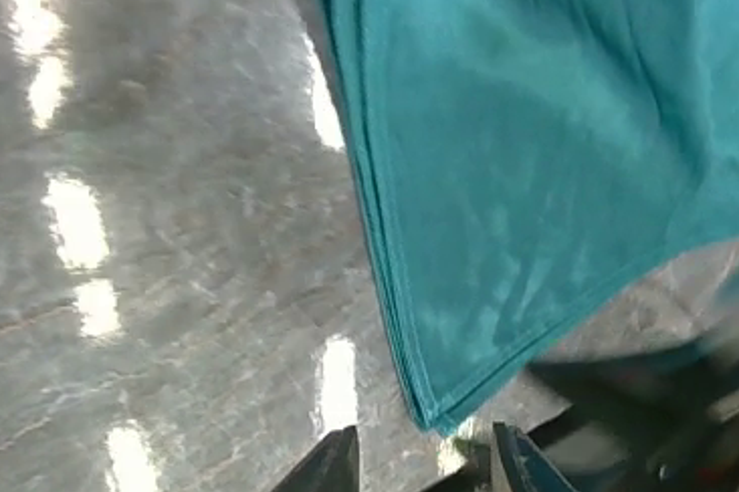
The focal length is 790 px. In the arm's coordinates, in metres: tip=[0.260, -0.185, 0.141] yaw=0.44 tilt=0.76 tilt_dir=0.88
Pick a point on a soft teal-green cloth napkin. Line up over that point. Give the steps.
Soft teal-green cloth napkin: pixel (552, 21)
Going straight down, the gripper lands at: (130, 219)
Gap right in the image ~ 0.180 m
Gap up in the image ~ 0.032 m
Image right, in the arm's axes = (cos(yaw), sin(yaw)) = (cos(0.44), sin(0.44)) = (0.905, 0.426)
Image up, in the arm's axes = (-sin(yaw), cos(yaw)) = (-0.426, 0.905)
Move = gap right * image right + gap up * image up = 0.180 * (0.905, 0.426) + 0.032 * (-0.426, 0.905) = (0.149, 0.106) m
New position = tip + move = (0.260, -0.185) + (0.149, 0.106) = (0.409, -0.079) m
Length of the move = sqrt(0.149**2 + 0.106**2) = 0.183 m
Lined up before the move (within 0.02 m)? 0.183 >= 0.02, so no
